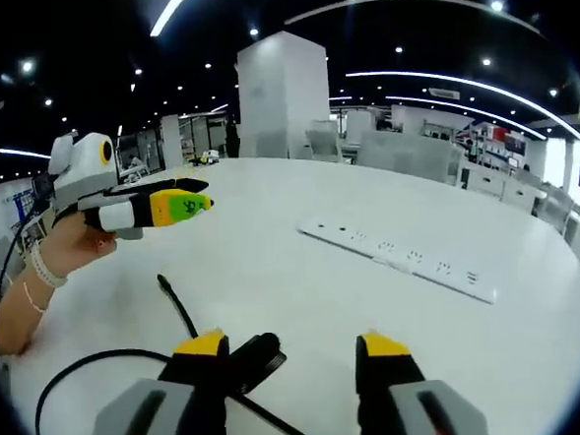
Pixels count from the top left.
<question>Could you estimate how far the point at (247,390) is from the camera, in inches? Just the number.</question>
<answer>4.0</answer>
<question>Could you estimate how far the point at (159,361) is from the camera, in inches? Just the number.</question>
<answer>4.5</answer>
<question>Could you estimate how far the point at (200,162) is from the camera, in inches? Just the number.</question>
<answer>49.4</answer>
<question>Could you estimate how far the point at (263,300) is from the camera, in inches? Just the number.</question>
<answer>7.3</answer>
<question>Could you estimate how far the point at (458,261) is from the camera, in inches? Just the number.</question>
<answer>8.1</answer>
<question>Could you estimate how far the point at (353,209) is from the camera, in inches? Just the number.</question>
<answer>15.0</answer>
